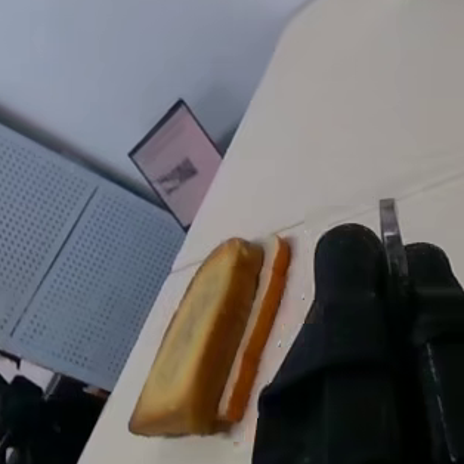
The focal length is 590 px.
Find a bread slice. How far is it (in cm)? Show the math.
Position in the image: (178, 399)
Endpoints: (167, 435), (245, 241)
Span in pixels = √((245 − 167)² + (435 − 241)²) = 209 px
True span ≈ 13.9 cm
Depth = focal length × true span / span in pixels = 590 × 13.9 / 209 = 39.2 cm
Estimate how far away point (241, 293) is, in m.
0.39
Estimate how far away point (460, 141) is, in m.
0.30
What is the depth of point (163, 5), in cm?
87.5
